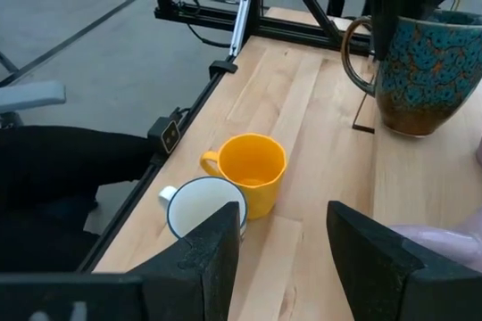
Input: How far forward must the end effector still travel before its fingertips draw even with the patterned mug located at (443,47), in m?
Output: roughly 0.171 metres
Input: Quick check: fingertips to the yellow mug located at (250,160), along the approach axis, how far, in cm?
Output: roughly 29.7 centimetres
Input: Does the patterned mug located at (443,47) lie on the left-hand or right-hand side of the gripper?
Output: right
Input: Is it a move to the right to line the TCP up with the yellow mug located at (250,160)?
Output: no
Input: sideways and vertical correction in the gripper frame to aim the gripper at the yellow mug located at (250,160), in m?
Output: left by 0.025 metres / down by 0.089 metres
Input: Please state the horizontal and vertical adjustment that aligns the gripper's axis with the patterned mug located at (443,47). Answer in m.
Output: right by 0.147 metres / up by 0.062 metres
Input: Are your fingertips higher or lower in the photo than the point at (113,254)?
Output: higher
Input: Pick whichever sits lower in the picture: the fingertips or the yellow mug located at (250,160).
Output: the fingertips
